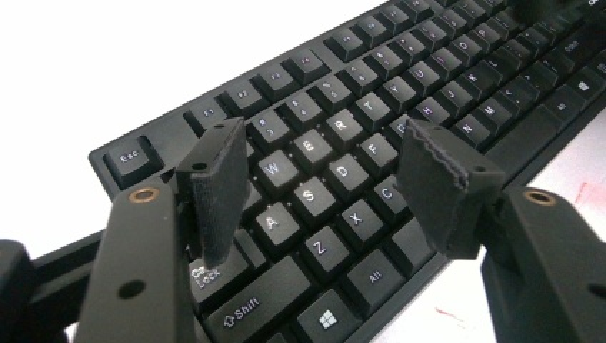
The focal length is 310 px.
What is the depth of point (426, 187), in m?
0.087
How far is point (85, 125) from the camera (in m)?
0.153
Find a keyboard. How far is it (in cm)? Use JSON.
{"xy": [436, 60], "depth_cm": 16.7}
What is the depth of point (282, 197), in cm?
13.0
